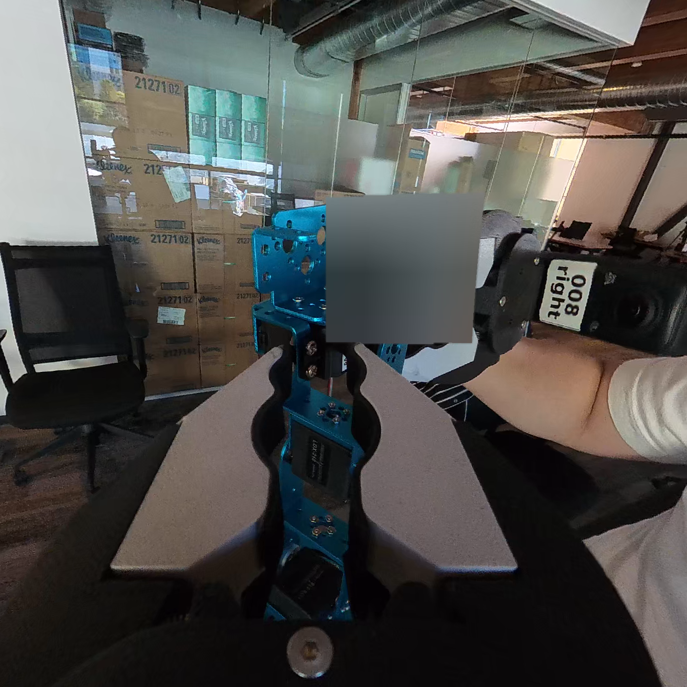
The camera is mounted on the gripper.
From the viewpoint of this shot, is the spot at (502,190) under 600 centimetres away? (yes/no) yes
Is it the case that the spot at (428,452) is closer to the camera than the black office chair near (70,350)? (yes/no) yes
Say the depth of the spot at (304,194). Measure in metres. approximately 2.499 metres
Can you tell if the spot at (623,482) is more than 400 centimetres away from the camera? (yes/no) no
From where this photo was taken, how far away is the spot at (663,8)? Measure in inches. approximately 162.7 inches
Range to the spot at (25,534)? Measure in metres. approximately 1.428 metres
